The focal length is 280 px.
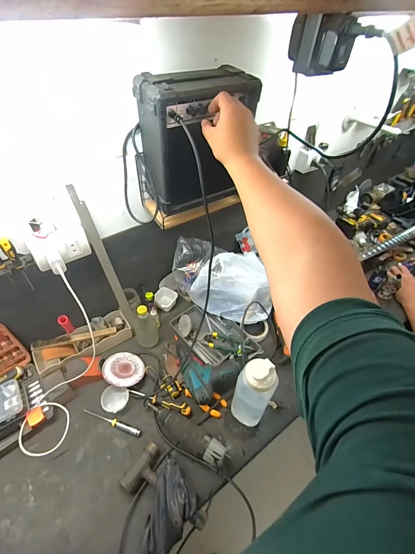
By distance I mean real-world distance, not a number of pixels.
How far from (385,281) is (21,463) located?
4.181ft

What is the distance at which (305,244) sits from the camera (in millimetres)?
328

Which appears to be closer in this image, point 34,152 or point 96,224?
point 34,152

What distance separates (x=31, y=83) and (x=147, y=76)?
0.206m

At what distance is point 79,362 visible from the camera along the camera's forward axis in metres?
0.813

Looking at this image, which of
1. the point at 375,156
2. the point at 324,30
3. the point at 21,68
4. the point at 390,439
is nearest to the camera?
the point at 390,439

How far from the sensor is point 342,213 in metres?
1.476

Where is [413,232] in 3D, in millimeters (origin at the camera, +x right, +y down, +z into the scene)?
(1001, -216, 1343)

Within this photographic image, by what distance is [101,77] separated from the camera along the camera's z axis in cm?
55.2

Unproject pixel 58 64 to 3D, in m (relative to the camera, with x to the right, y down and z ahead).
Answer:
(-0.273, -0.390, 0.506)

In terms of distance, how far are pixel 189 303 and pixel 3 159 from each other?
0.668 metres

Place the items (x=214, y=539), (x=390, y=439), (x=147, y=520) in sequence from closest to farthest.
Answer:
(x=390, y=439), (x=147, y=520), (x=214, y=539)

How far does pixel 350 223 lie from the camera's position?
50.23 inches

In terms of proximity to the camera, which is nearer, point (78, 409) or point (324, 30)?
point (324, 30)

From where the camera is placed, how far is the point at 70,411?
0.737 metres

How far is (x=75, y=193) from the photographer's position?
2.069 feet

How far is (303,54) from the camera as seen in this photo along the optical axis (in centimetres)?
45.3

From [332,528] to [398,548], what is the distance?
0.143 feet

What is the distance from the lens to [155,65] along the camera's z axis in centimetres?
58.5

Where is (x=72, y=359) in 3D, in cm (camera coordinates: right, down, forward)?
(-39.6, 24.3, 81.1)

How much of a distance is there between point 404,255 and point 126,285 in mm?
1221

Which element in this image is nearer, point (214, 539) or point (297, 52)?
point (297, 52)

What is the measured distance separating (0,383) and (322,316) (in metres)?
0.859
